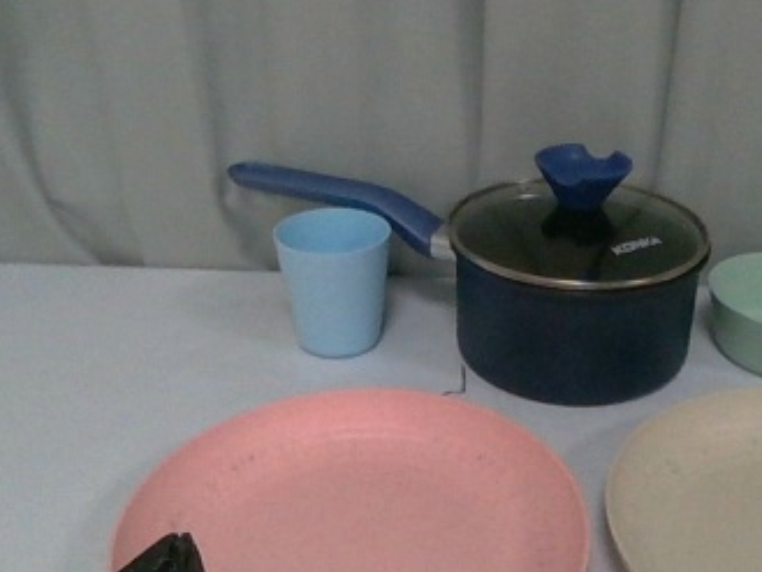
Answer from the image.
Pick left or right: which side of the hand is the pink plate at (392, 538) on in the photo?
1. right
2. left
2. left
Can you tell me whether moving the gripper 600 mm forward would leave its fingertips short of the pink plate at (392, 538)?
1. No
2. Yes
1. No
